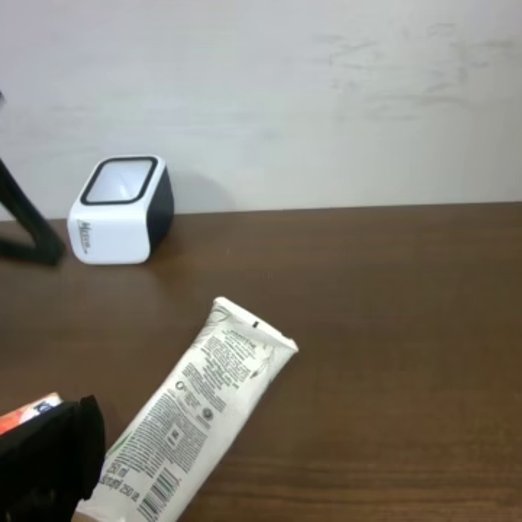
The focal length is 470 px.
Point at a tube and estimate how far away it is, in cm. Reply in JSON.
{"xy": [173, 444], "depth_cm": 25.8}
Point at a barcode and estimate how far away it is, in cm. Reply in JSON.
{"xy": [160, 493], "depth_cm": 23.9}
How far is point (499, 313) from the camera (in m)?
0.41
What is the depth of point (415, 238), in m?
0.55
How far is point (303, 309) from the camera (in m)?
0.43
